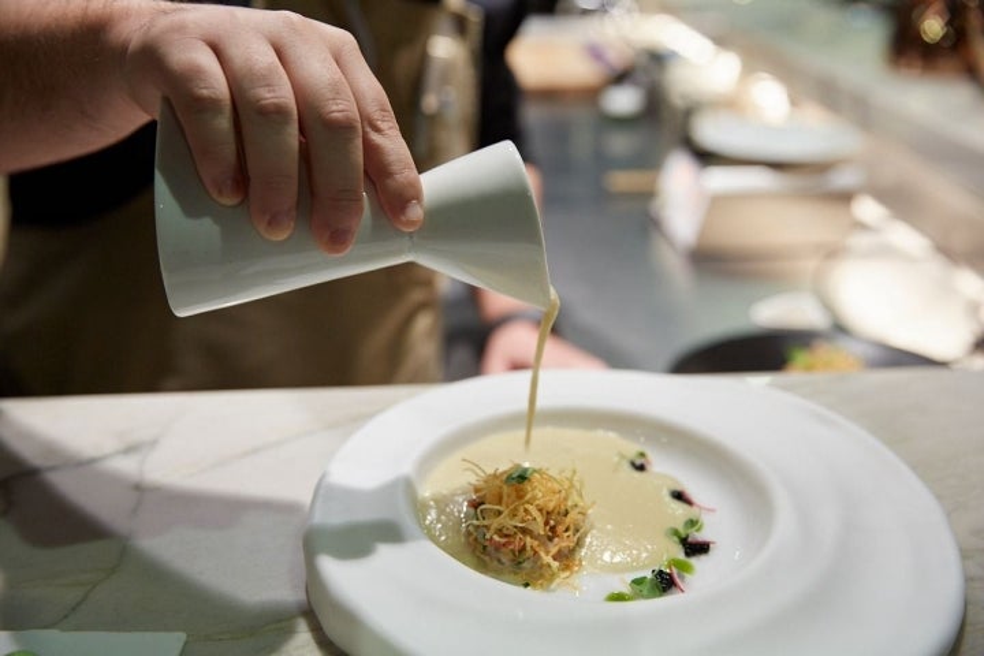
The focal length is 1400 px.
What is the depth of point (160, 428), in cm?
120.1
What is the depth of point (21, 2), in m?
1.168
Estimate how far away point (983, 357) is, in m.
1.507
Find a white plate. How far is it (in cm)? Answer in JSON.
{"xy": [774, 137], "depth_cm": 203.7}
